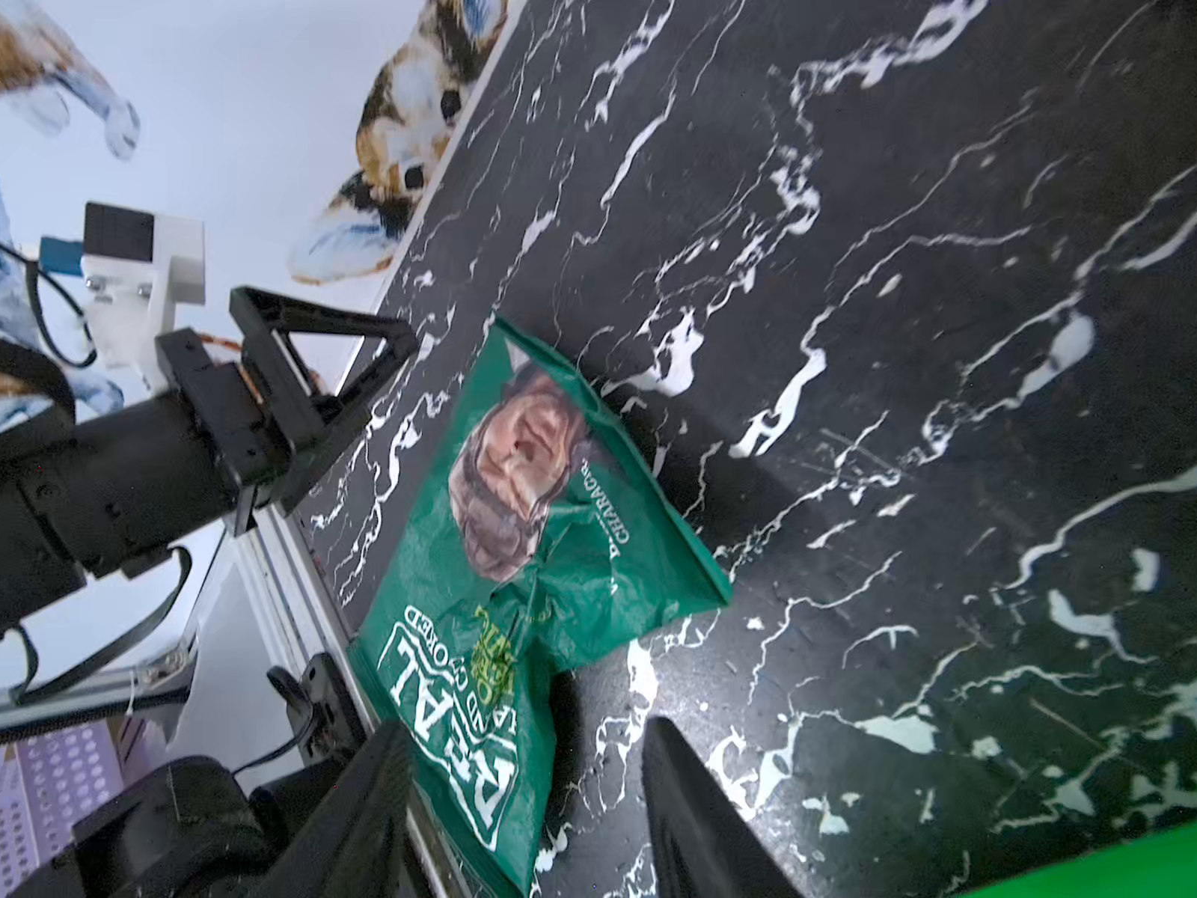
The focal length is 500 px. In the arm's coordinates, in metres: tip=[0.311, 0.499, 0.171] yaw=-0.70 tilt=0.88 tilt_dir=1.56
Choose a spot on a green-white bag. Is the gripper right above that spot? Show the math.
Green-white bag: pixel (550, 556)
Where the gripper would land: (746, 639)
Offset right in the picture: about -0.071 m
Offset up in the picture: about 0.032 m
Picture right, in the arm's axes = (cos(yaw), sin(yaw)) = (cos(-0.70), sin(-0.70)) = (0.765, -0.644)
Picture up, in the arm's axes = (-sin(yaw), cos(yaw)) = (0.644, 0.765)
Move = offset right * picture right + offset up * picture up = -0.071 * (0.765, -0.644) + 0.032 * (0.644, 0.765) = (-0.034, 0.070) m
Goal = tip + move = (0.311, 0.499) + (-0.034, 0.070) = (0.277, 0.569) m
Length of the move = sqrt((-0.034)^2 + 0.070^2) = 0.078 m
Lined up (within 0.02 m)? 0.078 >= 0.02, so no
